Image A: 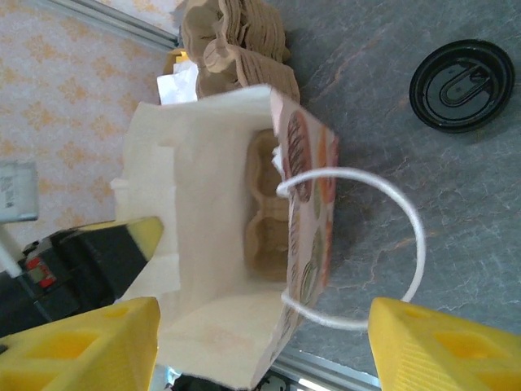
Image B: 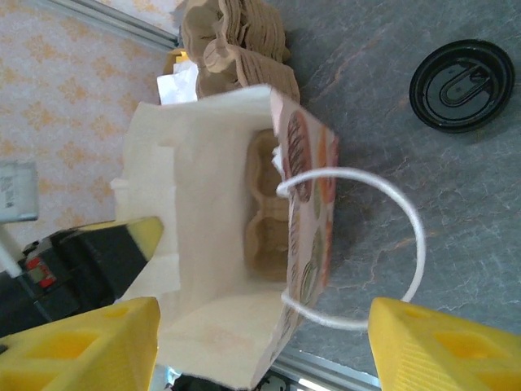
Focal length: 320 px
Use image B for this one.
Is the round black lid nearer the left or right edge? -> right
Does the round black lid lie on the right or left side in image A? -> right
